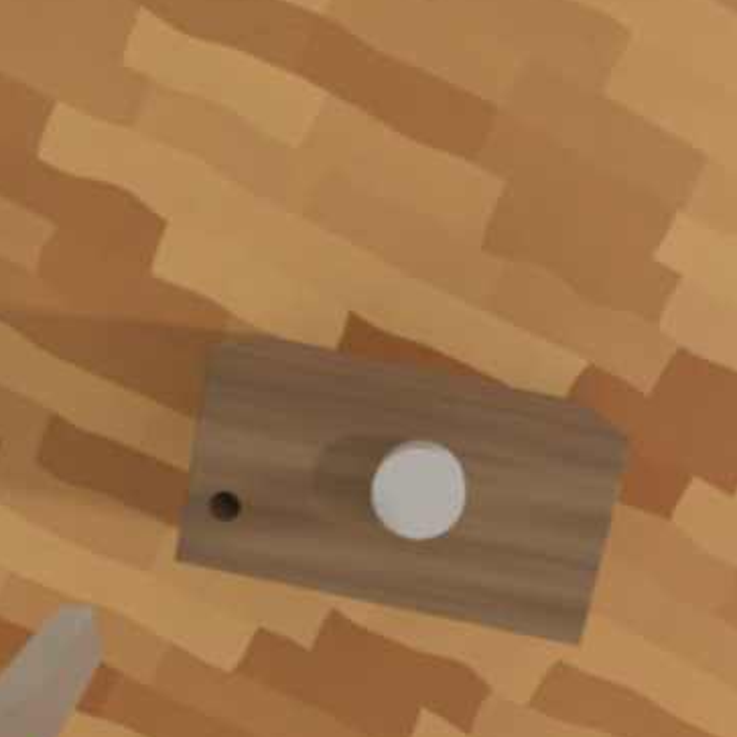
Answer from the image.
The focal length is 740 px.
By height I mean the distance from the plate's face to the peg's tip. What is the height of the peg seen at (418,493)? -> 0.007m
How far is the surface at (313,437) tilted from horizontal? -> 0 deg
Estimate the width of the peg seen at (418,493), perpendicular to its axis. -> 0.019m
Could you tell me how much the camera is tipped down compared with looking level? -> 81 deg
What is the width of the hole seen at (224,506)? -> 0.007m
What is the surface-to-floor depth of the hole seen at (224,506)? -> 0.011m
